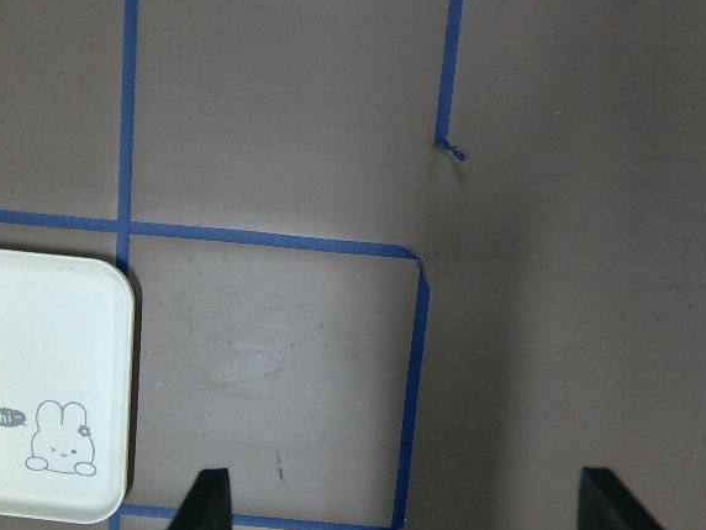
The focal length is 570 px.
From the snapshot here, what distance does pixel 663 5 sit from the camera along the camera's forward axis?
42.2cm

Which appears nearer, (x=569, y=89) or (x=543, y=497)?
(x=569, y=89)

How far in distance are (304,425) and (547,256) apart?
240mm

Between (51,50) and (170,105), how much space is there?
9.9cm

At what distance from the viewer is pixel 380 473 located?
18.75 inches

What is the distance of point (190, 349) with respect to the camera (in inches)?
18.41

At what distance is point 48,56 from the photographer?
1.450 feet

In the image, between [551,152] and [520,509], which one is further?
[520,509]

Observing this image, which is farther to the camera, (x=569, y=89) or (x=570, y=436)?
(x=570, y=436)

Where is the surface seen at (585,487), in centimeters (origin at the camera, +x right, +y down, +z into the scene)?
(5.7, 5.5, 13.9)

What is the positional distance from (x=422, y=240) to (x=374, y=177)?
6.2 centimetres

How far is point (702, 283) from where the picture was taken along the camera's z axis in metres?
0.45

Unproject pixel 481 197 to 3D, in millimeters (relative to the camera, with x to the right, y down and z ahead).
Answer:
(100, -53, 444)

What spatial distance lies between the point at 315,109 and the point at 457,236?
147mm

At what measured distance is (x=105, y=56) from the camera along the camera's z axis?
44.1 cm

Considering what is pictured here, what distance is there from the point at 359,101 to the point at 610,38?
193 mm

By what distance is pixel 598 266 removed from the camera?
0.45m

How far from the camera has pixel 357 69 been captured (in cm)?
43.6

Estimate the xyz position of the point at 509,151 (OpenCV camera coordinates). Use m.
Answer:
(0.120, -0.087, 0.439)

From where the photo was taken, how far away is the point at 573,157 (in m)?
0.44

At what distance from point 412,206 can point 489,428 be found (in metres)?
0.19
